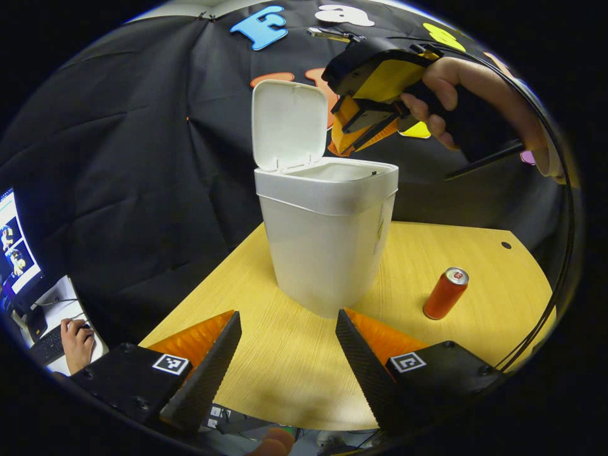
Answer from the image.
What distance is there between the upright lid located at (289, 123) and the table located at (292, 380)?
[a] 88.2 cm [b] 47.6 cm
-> [b] 47.6 cm
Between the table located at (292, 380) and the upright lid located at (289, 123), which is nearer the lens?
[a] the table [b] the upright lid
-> [a] the table
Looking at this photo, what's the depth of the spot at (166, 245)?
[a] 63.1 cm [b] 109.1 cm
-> [a] 63.1 cm
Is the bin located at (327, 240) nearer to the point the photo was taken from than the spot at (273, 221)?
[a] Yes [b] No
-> [a] Yes
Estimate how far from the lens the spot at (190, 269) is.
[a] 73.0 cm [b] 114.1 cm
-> [a] 73.0 cm
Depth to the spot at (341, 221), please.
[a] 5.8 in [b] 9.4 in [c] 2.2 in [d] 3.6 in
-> [b] 9.4 in
